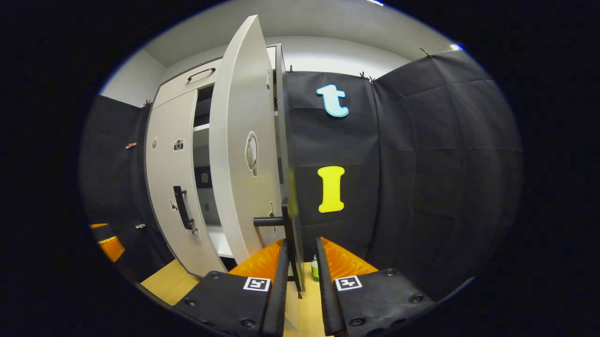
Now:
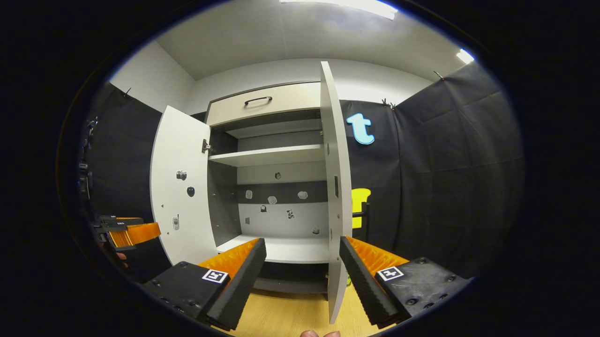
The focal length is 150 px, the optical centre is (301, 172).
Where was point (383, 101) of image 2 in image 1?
[361, 74]
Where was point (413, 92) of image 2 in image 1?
[395, 67]
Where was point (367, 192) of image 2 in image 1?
[340, 170]
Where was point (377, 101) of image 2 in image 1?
[353, 74]
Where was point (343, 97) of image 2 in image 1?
[315, 69]
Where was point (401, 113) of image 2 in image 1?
[381, 87]
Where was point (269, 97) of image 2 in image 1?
[212, 69]
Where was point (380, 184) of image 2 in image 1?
[355, 162]
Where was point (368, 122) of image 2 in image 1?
[342, 94]
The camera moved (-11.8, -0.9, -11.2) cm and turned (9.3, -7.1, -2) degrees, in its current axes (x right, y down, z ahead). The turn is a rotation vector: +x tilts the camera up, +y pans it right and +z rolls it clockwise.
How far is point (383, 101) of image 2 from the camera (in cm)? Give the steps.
In image 1: (361, 74)
Lens distortion: too large to triangulate
Estimated depth ≈ 120.7 cm
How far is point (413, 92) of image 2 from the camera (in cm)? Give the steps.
In image 1: (395, 67)
Lens distortion: too large to triangulate
Estimated depth ≈ 124.4 cm
